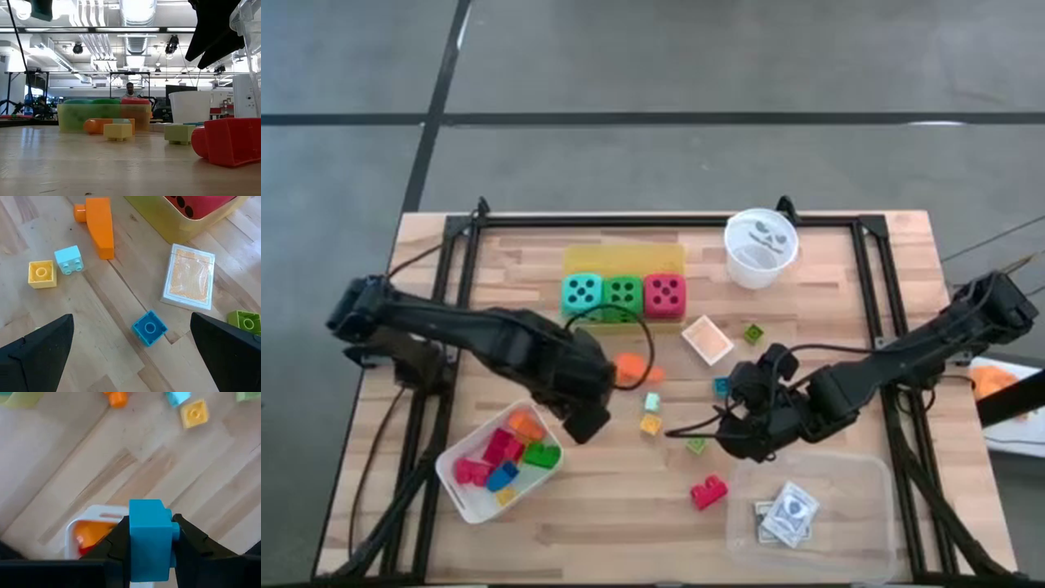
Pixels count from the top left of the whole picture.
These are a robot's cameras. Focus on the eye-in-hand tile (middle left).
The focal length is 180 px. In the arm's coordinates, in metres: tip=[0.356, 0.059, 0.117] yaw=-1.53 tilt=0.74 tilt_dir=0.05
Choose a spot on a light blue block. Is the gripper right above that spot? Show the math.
Light blue block: at (68, 260)
Going straight down, the gripper lands at: (128, 344)
Offset right in the image ≈ -0.078 m
Offset up in the image ≈ 0.102 m
Image right, in the arm's axes = (cos(yaw), sin(yaw)) = (cos(-1.53), sin(-1.53)) = (0.041, -0.999)
Image up, in the arm's axes = (-sin(yaw), cos(yaw)) = (0.999, 0.041)
Move = offset right · image right + offset up · image up = -0.078 · (0.041, -0.999) + 0.102 · (0.999, 0.041) = (0.099, 0.082) m
Target = tip + move = (0.356, 0.059) + (0.099, 0.082) = (0.455, 0.141) m
Length of the move = √(0.099² + 0.082²) = 0.129 m
Lined up (within 0.02 m)? 0.129 ≥ 0.02, so no
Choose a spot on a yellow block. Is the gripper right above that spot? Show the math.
Yellow block: at (42, 273)
Going straight down, the gripper lands at: (128, 344)
Offset right in the image ≈ -0.116 m
Offset up in the image ≈ 0.090 m
Image right, in the arm's axes = (cos(yaw), sin(yaw)) = (cos(-1.53), sin(-1.53)) = (0.041, -0.999)
Image up, in the arm's axes = (-sin(yaw), cos(yaw)) = (0.999, 0.041)
Move = offset right · image right + offset up · image up = -0.116 · (0.041, -0.999) + 0.090 · (0.999, 0.041) = (0.085, 0.120) m
Target = tip + move = (0.356, 0.059) + (0.085, 0.120) = (0.441, 0.179) m
Length of the move = √(0.085² + 0.120²) = 0.147 m
Lined up (within 0.02 m)? 0.147 ≥ 0.02, so no
